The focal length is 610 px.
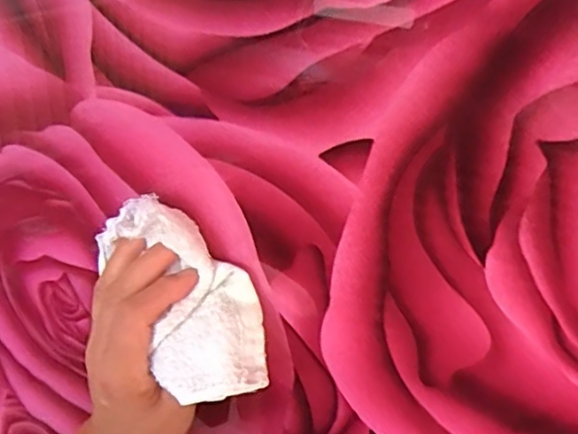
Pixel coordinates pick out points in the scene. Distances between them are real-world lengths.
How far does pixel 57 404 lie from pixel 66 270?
168mm

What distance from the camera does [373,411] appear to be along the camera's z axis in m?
0.386

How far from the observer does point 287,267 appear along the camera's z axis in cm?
36.3

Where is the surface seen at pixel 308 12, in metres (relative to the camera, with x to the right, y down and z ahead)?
(0.009, -0.095, 0.284)

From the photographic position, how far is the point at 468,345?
0.332m

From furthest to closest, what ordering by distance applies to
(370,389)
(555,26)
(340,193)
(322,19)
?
(370,389) > (340,193) > (322,19) > (555,26)

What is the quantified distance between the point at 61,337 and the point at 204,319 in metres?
0.192

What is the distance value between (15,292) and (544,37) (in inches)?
16.78

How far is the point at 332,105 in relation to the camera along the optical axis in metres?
0.302

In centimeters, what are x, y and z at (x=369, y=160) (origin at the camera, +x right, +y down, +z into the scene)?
(4.1, -2.8, 30.8)

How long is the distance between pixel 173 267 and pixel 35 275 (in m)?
0.158

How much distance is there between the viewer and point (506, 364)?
1.074 feet

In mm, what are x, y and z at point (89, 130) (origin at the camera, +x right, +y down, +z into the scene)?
(-126, -55, 387)

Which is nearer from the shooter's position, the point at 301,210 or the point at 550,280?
the point at 550,280

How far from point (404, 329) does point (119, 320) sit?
0.164m

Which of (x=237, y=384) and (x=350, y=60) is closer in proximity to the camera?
(x=350, y=60)

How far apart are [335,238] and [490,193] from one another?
3.51 inches

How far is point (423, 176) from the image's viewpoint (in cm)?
29.8

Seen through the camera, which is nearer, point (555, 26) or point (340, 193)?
point (555, 26)

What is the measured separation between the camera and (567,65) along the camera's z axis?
9.91 inches

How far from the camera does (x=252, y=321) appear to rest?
0.362 meters

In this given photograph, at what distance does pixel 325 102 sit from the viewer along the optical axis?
0.303 metres

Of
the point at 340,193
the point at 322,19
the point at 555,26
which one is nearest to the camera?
the point at 555,26
